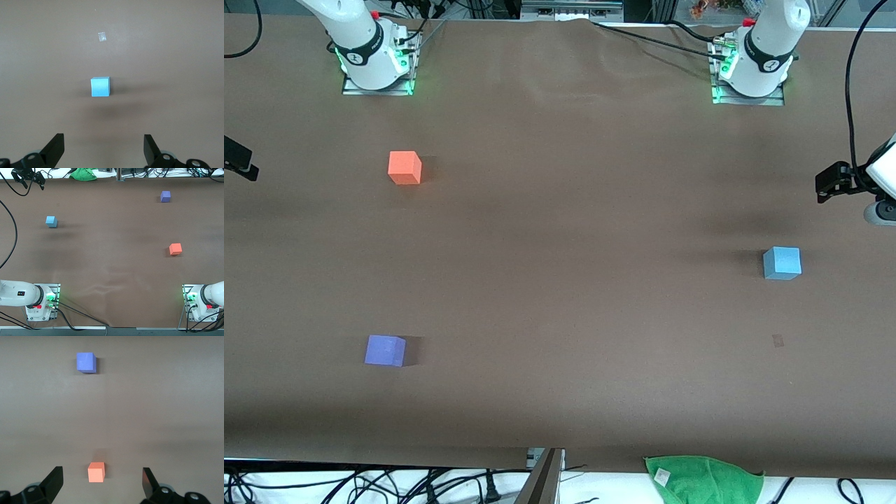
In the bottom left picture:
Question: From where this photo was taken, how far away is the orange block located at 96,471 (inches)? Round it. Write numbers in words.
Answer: twenty-two inches

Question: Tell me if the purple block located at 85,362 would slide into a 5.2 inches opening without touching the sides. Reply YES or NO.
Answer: YES

